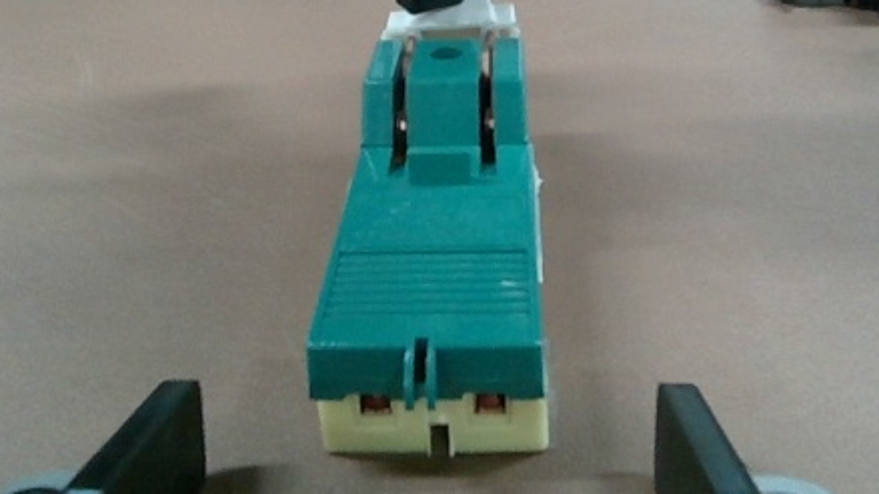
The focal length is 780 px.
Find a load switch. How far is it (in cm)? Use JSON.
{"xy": [429, 267], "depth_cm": 15.6}
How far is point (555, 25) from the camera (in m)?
0.354
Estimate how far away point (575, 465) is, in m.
0.149
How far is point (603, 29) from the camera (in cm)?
34.7
